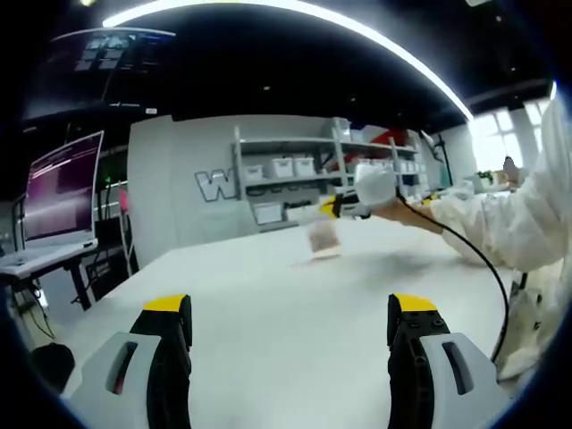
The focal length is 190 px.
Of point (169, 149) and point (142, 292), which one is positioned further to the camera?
point (169, 149)

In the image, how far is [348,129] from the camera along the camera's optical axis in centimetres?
307.3

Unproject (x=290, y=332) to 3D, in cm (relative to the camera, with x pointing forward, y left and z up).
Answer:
(18.9, -0.2, -13.5)

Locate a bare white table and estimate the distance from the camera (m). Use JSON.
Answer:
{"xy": [268, 303], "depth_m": 0.269}

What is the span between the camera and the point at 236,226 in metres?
1.479

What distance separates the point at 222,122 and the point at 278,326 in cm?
332.7

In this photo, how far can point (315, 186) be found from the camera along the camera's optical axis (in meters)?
3.482

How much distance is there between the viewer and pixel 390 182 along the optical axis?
0.283 metres

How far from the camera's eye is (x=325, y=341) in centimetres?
16.0

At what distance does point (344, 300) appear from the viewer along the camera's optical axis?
0.239m

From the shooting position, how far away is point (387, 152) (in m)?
3.763

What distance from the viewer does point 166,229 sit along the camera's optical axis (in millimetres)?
2281

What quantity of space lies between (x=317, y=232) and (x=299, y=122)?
11.599 ft

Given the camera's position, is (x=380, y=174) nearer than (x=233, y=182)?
Yes

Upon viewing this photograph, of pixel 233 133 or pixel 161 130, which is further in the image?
pixel 233 133

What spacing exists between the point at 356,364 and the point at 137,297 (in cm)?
43.7

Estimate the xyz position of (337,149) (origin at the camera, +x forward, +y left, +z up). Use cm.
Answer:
(283.8, -76.0, 103.2)

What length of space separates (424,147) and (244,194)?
5.190m
